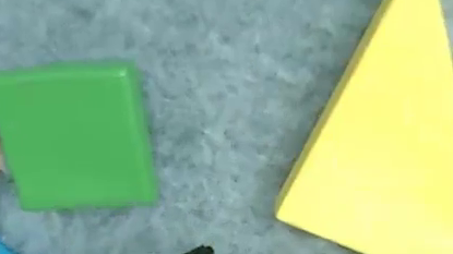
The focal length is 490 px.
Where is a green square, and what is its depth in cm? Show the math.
Location: (71, 122)
Endpoints: (3, 147), (147, 127)
Apparent size = √((147 − 3)² + (147 − 127)²) = 145 px
Actual size ≈ 3.5 cm
Depth = focal length × actual size ÷ apparent size = 490 × 3.5 ÷ 145 = 11.8 cm
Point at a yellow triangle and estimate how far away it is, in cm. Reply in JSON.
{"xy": [381, 182], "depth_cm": 12.3}
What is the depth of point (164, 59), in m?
0.119
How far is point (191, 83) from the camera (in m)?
0.121
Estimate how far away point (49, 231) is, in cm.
14.2
